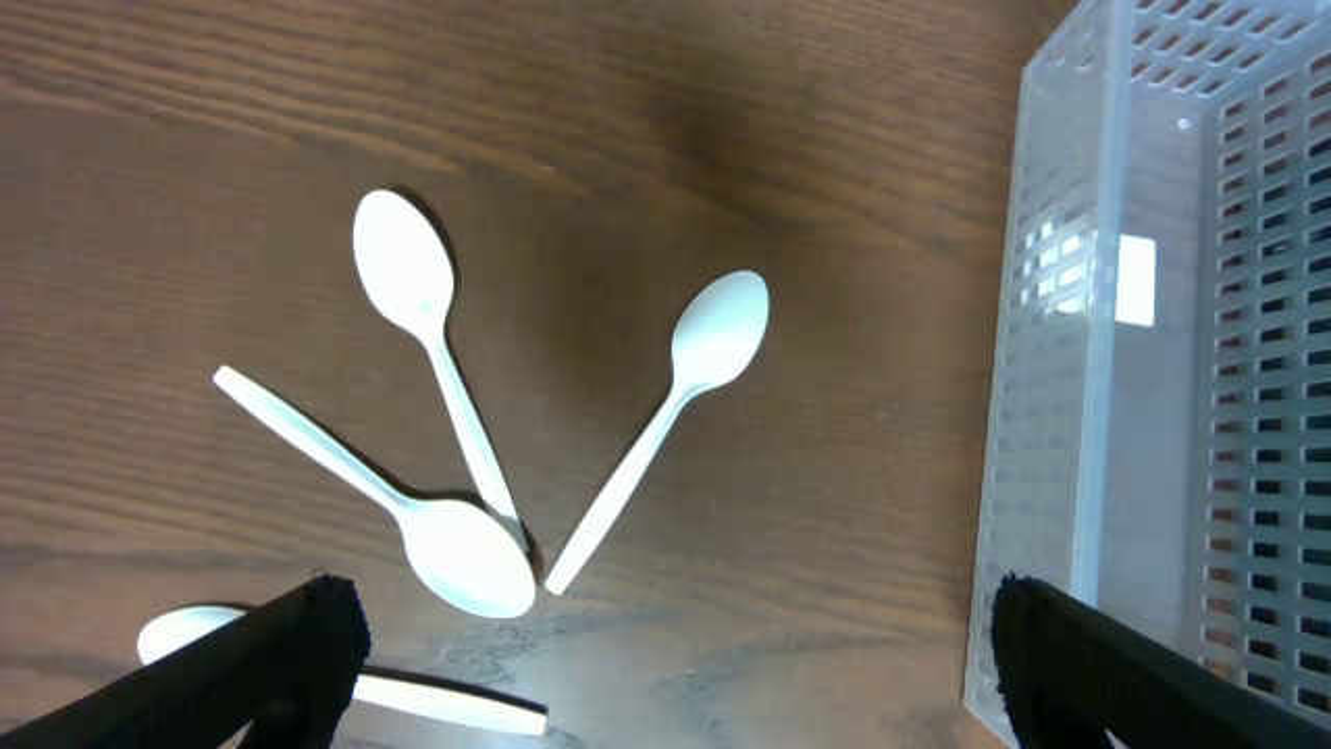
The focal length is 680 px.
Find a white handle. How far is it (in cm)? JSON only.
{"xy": [271, 408], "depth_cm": 29.0}
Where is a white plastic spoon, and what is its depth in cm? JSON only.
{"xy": [722, 321], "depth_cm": 31.1}
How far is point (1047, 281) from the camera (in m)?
0.281
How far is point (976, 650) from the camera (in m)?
0.298
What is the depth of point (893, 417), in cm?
31.6
